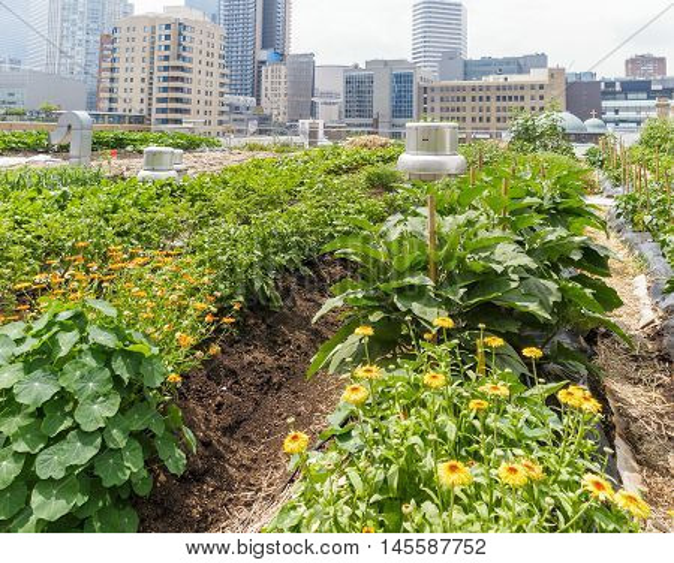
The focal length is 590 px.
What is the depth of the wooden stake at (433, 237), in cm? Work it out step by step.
Endpoints: (432, 195), (432, 281)
Physical size ≈ 36.3 cm
Apparent size = 281 − 195 = 86 px
Distance from the camera = focal length × physical size / apparent size = 590 × 36.3 / 86 = 249.0 cm
